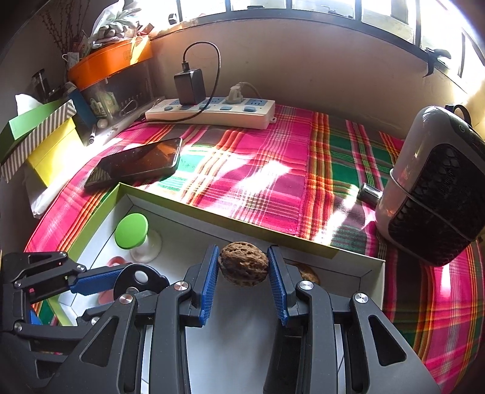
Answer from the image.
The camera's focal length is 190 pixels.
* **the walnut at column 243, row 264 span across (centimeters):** 3
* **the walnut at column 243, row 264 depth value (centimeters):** 10
